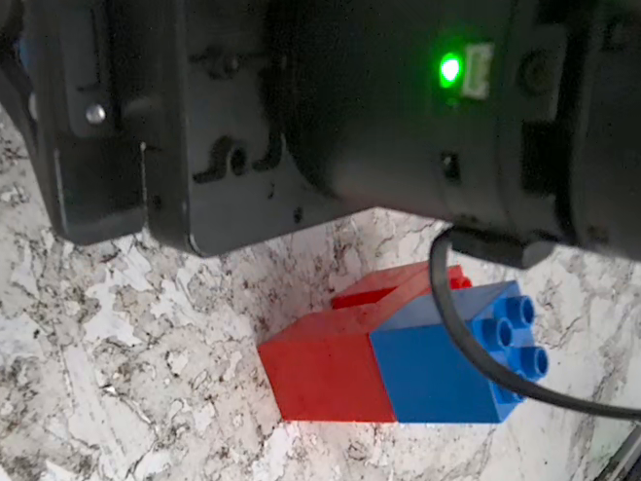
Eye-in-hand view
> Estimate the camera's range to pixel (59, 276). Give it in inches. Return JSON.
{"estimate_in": 7.9}
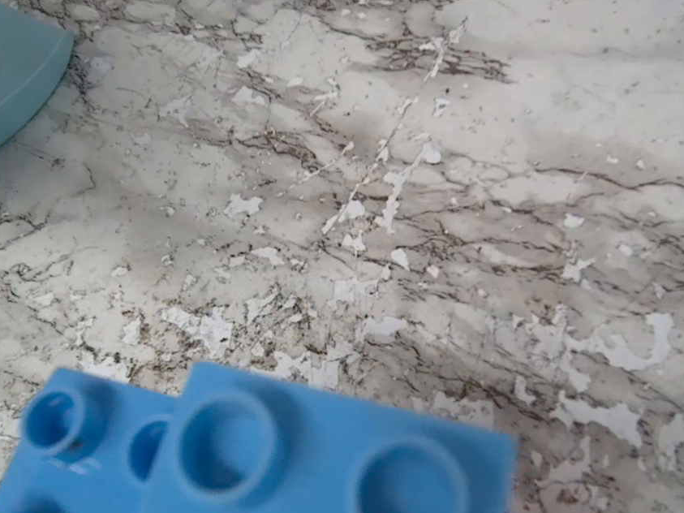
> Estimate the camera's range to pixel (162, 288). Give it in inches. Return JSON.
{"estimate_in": 8.7}
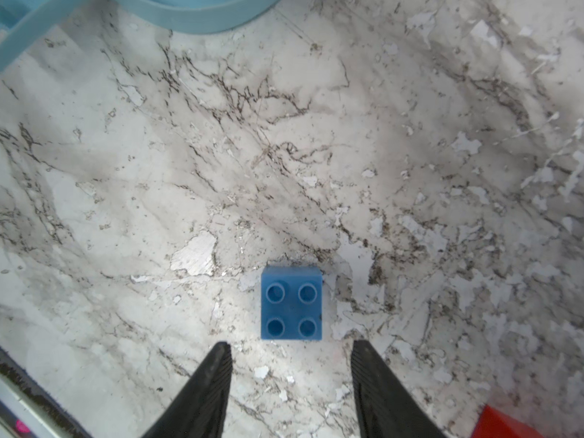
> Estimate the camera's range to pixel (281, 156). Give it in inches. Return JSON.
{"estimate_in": 5.6}
